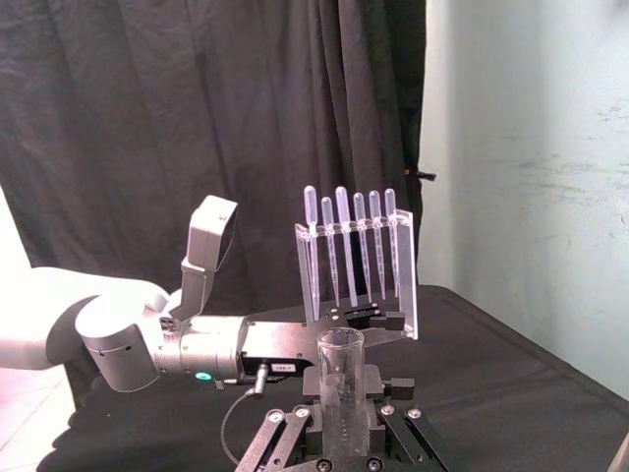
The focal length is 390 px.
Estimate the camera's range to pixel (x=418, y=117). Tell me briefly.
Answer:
Somewhere near 110.7 centimeters.
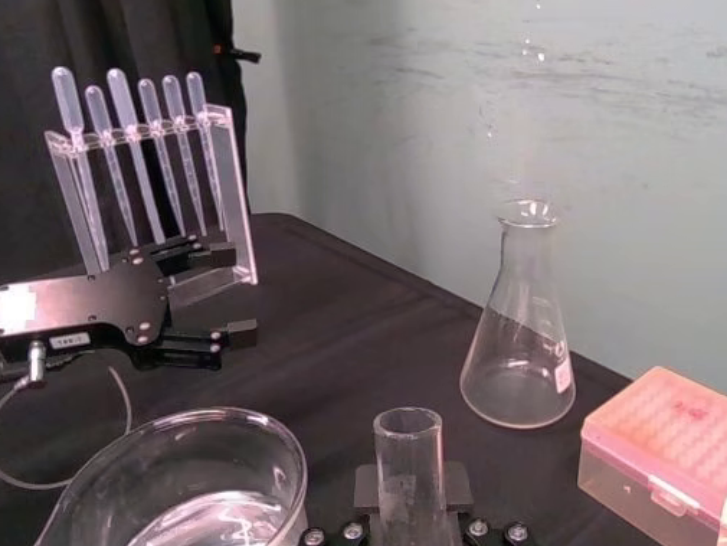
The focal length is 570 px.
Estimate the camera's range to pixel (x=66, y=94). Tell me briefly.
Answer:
Somewhere near 46.1 centimeters.
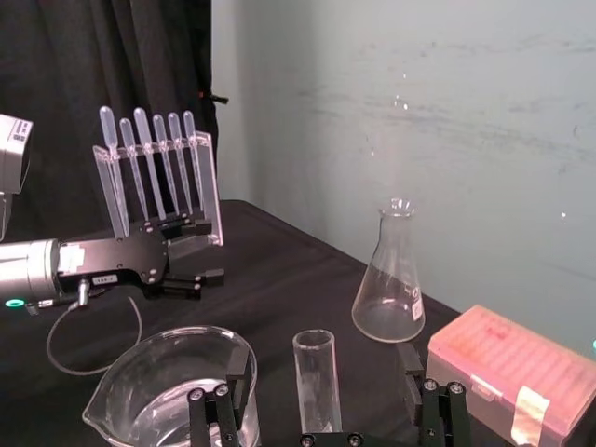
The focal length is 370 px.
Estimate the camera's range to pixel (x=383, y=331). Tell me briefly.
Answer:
Somewhere near 40.8 centimeters.
